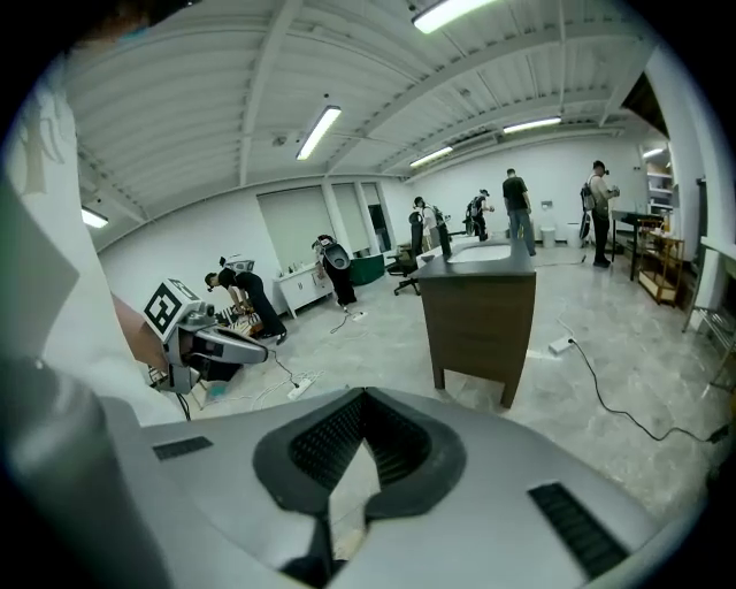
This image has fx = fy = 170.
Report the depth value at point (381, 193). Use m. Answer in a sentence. It's about 4.22 metres away.
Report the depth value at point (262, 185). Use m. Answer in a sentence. It's about 2.56 metres away.
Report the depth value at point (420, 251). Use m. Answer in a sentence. It's about 2.33 metres away.
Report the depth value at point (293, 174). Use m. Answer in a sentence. It's about 2.70 metres away.
